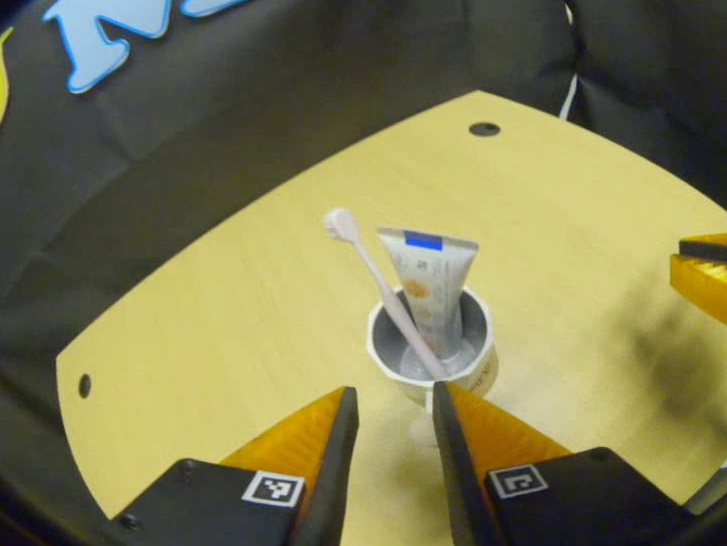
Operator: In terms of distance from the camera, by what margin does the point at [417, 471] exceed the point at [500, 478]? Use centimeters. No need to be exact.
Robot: 16 cm.
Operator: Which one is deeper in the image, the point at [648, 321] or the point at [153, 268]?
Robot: The point at [153, 268].
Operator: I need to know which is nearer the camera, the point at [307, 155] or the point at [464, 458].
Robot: The point at [464, 458].
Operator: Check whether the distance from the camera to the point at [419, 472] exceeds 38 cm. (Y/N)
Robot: N.
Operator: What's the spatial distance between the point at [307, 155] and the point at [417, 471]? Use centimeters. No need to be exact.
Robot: 58 cm.
